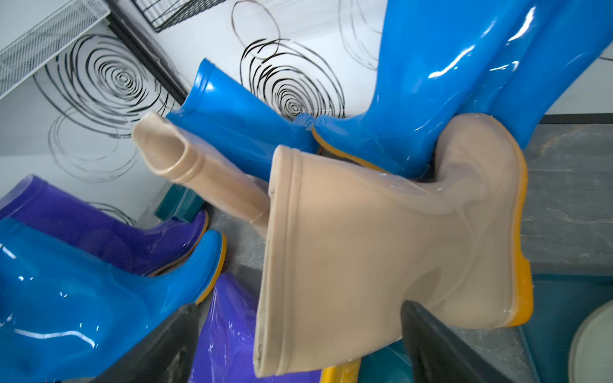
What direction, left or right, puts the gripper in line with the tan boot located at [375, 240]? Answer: Confirmed: right.
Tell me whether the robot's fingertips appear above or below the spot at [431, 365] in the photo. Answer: The robot's fingertips appear above the spot at [431, 365] in the photo.
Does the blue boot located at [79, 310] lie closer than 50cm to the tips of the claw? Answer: yes
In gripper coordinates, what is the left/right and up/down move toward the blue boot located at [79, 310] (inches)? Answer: The gripper should go 10.7in to the left and 6.0in down.
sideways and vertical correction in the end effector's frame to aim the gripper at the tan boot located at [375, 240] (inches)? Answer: To line the gripper up with the tan boot located at [375, 240] in its own frame, it should move 2.3in to the right and 0.9in down.
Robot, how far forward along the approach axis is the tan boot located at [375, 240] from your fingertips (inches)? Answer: Looks like 2.9in.
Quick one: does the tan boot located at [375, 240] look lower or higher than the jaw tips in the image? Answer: The tan boot located at [375, 240] is higher in the image.
